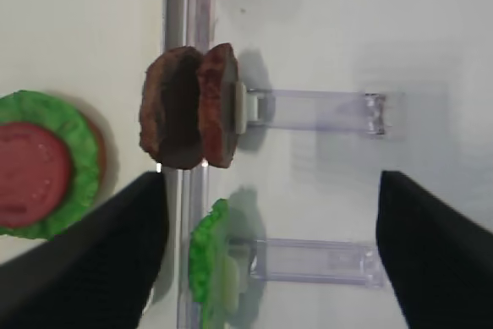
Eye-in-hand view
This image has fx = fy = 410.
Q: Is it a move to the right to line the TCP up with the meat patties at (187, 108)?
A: No.
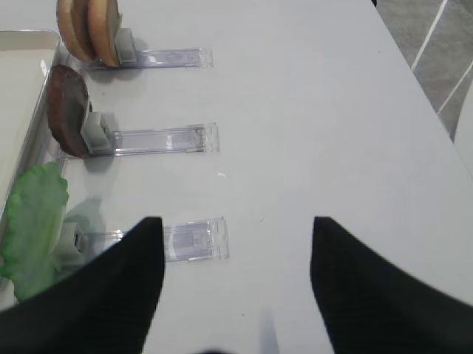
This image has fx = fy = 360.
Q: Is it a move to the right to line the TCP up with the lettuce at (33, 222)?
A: No.
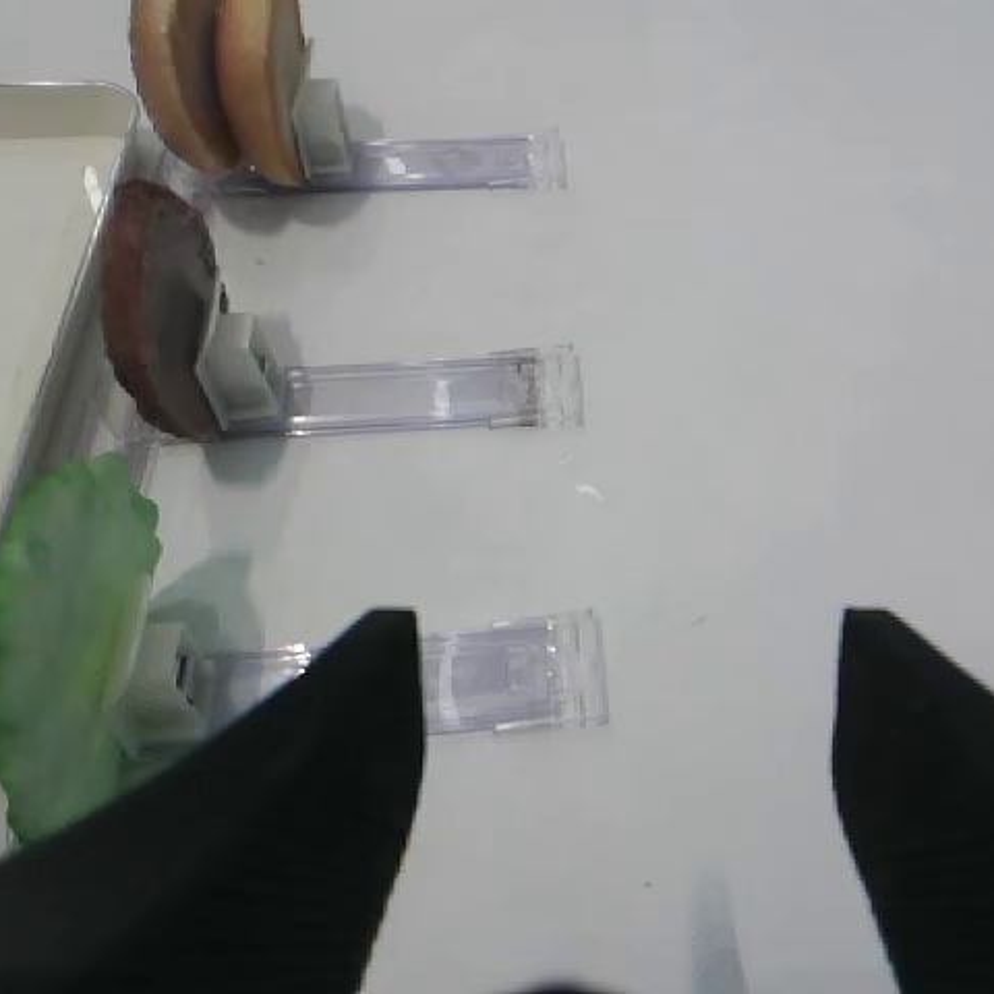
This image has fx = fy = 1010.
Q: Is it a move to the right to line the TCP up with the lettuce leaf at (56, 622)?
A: No.
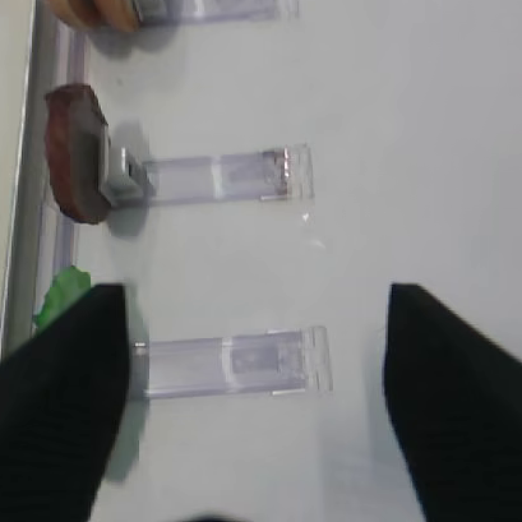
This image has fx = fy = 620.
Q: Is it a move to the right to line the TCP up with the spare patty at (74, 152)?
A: No.
